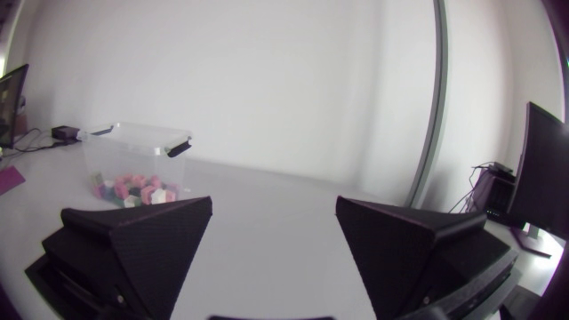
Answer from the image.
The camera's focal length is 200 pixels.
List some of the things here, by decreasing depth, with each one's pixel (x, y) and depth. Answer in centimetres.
white block: [130, 201], 39.8 cm
white block: [159, 196], 39.7 cm
pink block: [121, 190], 38.9 cm
pink block: [146, 194], 38.6 cm
pink block: [139, 180], 38.3 cm
clear plastic container: [129, 164], 36.6 cm

